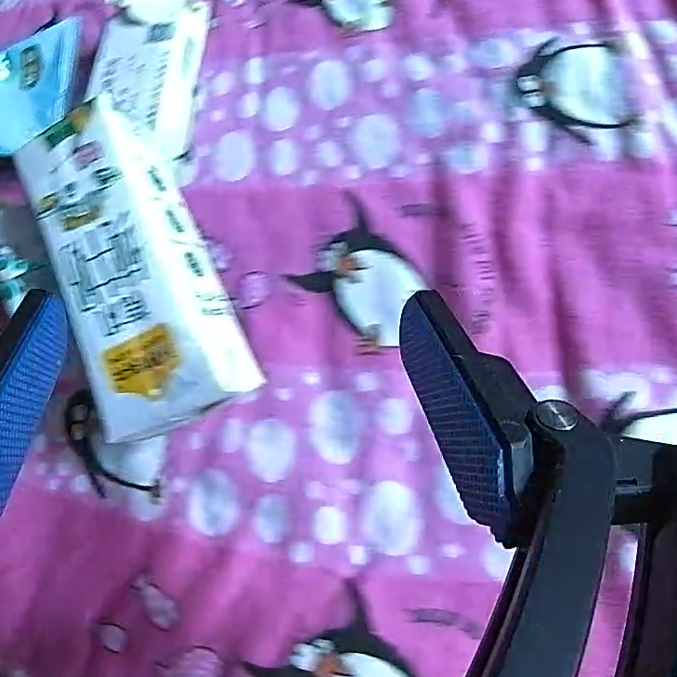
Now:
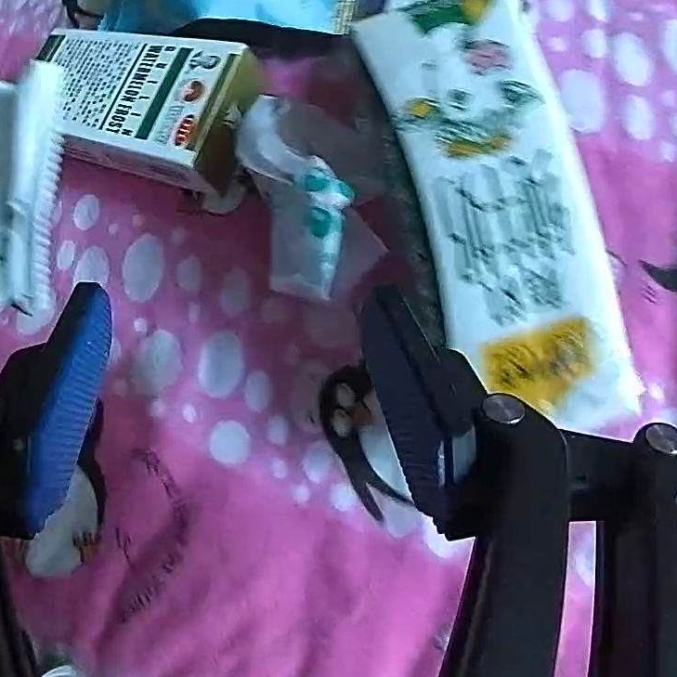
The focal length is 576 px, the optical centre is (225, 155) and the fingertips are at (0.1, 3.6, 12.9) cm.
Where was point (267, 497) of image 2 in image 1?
[32, 490]
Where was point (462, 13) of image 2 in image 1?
[73, 127]
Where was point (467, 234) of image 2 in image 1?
[81, 280]
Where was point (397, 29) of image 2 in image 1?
[35, 150]
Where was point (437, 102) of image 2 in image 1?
[57, 195]
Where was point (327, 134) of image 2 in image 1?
[22, 227]
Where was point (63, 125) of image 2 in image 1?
out of view
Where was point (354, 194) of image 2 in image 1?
[28, 267]
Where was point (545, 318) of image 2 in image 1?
[138, 327]
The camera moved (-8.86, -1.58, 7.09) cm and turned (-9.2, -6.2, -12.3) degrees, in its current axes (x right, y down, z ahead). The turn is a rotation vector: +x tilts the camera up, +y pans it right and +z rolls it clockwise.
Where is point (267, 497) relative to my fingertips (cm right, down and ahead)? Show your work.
Same point in image 1: (32, 490)
Lens distortion: too large to triangulate
Depth by eye ≈ 14.7 cm
Right of the camera ≈ 1.2 cm
Down from the camera ≈ 10.0 cm
Offset = (right, down, depth) - fingertips = (1.2, 10.0, 14.7) - (0.1, 3.6, 12.9) = (1.1, 6.4, 1.8) cm
Between the fingers? no
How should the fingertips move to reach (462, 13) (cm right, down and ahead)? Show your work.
Same point in image 1: (73, 127)
Lens distortion: too large to triangulate
Depth by eye ≈ 13.8 cm
Right of the camera ≈ 6.2 cm
Down from the camera ≈ -3.7 cm
Offset = (right, down, depth) - fingertips = (6.2, -3.7, 13.8) - (0.1, 3.6, 12.9) = (6.1, -7.3, 0.9) cm
Between the fingers? no
